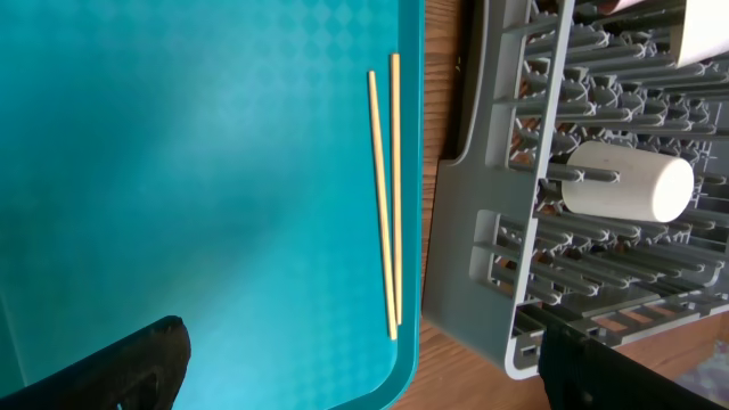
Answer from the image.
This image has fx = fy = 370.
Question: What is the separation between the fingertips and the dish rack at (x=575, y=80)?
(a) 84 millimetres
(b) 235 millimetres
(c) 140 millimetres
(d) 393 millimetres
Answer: d

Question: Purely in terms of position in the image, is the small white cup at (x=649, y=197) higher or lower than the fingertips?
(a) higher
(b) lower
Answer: a

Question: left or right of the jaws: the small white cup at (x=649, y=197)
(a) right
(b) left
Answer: a

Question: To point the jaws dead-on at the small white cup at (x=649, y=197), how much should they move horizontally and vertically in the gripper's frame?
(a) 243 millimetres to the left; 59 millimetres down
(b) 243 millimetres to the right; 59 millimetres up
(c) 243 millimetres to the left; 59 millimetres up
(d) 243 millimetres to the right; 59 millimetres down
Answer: d

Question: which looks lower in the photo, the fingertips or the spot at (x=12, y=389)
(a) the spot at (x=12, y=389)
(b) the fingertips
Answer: a

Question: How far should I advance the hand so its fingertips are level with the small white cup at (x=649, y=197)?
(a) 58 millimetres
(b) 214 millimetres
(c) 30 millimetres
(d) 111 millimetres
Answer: b

